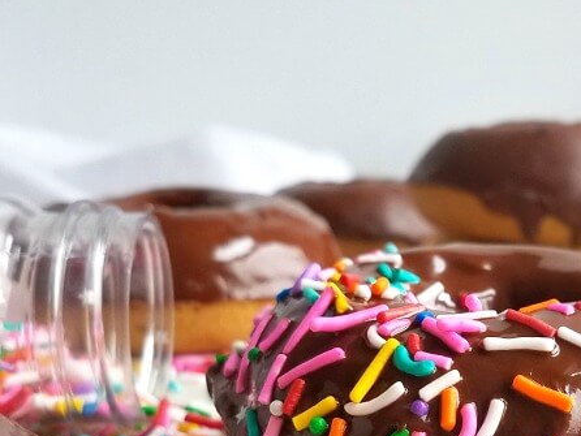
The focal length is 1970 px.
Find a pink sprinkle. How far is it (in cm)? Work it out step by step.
Pixel: (347, 319)
Opposite edges: (311, 328), (386, 309)
Apparent size = √((386 − 311)² + (328 − 309)²) = 77 px
Physical size ≈ 1.1 cm
Distance = focal length × physical size / apparent size = 1970 × 1.1 / 77 = 28.1 cm
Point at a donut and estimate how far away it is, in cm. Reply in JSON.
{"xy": [494, 409], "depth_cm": 25.7}
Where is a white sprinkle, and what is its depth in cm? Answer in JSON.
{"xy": [520, 344], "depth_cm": 26.1}
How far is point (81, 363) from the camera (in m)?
0.338
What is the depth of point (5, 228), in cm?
34.4
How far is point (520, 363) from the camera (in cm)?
26.0
